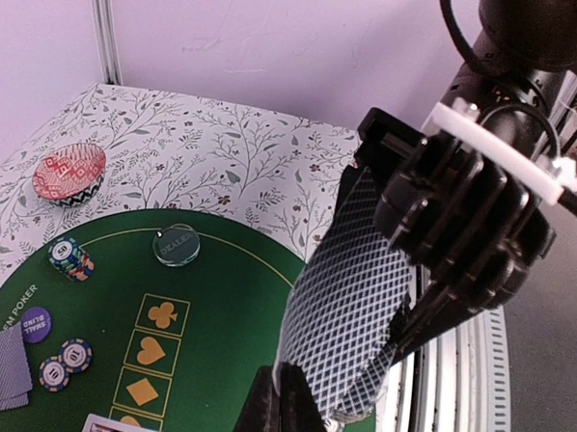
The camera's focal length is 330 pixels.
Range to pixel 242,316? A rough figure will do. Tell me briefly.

Depth: 35 centimeters.

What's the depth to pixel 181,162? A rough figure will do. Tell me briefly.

Roughly 50 centimeters from the viewpoint.

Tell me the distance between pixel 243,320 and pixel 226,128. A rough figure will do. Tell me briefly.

About 36 centimeters, straight-line.

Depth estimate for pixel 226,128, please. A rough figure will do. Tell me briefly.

Maybe 58 centimeters.

